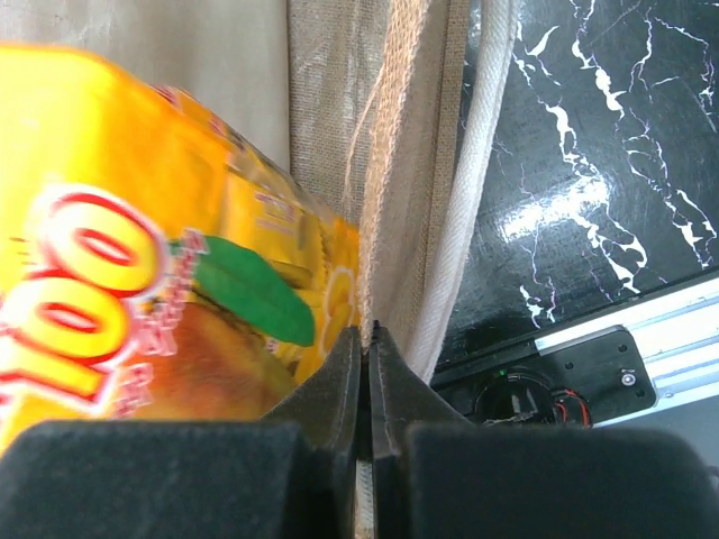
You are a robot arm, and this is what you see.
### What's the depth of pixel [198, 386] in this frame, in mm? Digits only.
136

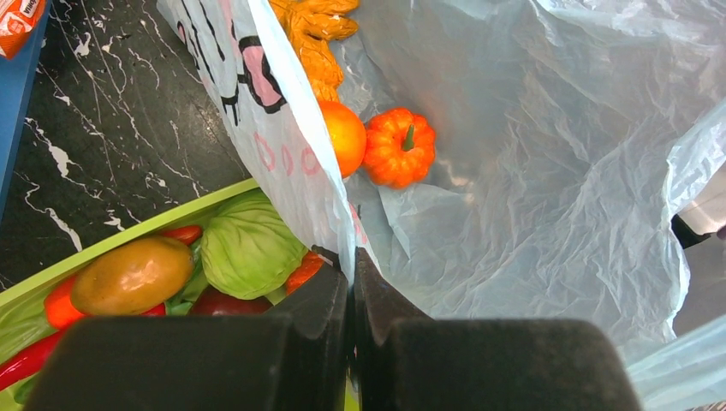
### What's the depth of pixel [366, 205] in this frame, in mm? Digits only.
420

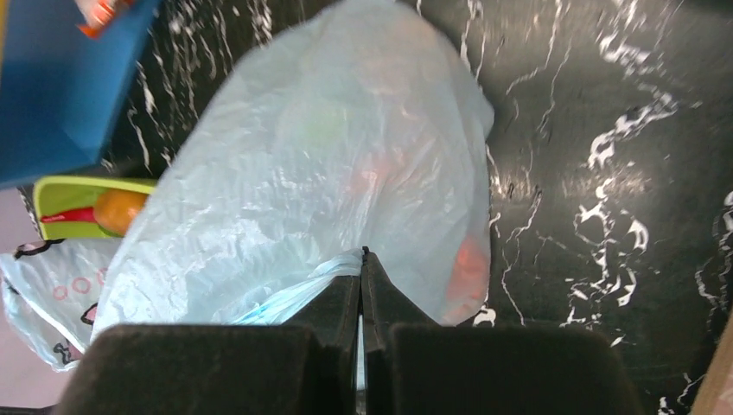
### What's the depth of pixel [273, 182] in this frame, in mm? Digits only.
212

